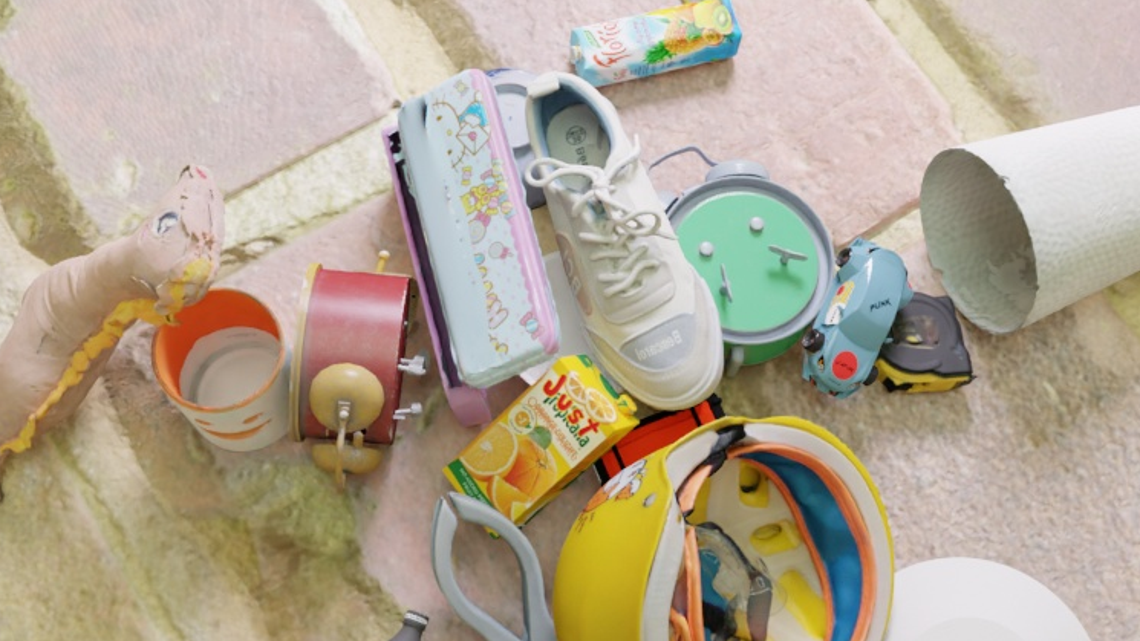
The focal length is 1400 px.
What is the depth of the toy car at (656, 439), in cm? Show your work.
Endpoints: (594, 466), (719, 397)
Physical span ≈ 9.6 cm
Apparent span = sqrt((719 - 594)^2 + (466 - 397)^2) = 143 px
Depth = focal length * physical span / apparent span = 1400 * 9.6 / 143 = 94.0 cm
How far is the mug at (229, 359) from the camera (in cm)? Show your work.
Endpoints: (223, 287), (223, 450)
Physical span ≈ 10.5 cm
Apparent span = 450 - 287 = 163 px
Depth = focal length * physical span / apparent span = 1400 * 10.5 / 163 = 90.2 cm
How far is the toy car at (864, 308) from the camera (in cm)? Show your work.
Endpoints: (888, 248), (822, 391)
Physical span ≈ 10.5 cm
Apparent span = sqrt((888 - 822)^2 + (391 - 248)^2) = 157 px
Depth = focal length * physical span / apparent span = 1400 * 10.5 / 157 = 93.6 cm
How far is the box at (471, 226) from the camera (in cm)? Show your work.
Endpoints: (439, 84), (487, 421)
Physical span ≈ 22.6 cm
Apparent span = sqrt((487 - 439)^2 + (421 - 84)^2) = 340 px
Depth = focal length * physical span / apparent span = 1400 * 22.6 / 340 = 93.1 cm
